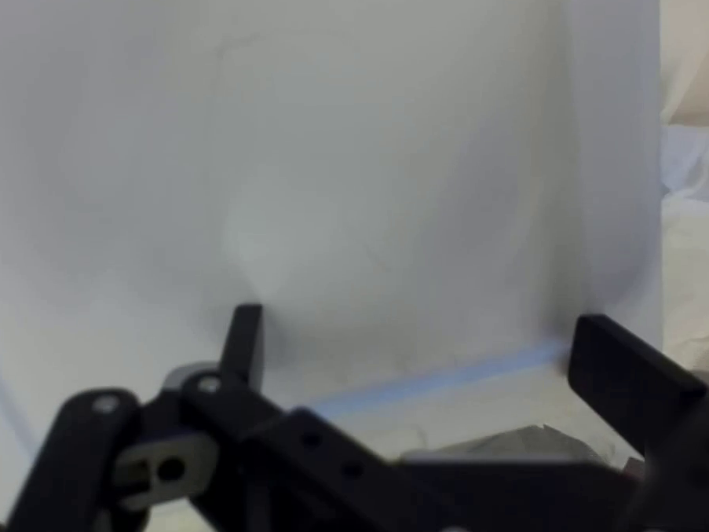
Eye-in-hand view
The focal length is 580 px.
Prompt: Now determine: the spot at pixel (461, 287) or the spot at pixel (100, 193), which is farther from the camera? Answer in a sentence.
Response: The spot at pixel (461, 287) is farther.

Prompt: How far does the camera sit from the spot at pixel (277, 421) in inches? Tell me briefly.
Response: 3.8 inches from the camera.

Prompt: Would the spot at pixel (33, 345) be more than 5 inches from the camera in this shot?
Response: yes

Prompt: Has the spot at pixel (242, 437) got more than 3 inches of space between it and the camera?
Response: yes

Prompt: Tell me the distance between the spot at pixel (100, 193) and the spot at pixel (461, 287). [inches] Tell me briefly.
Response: Estimated: 3.9 inches.

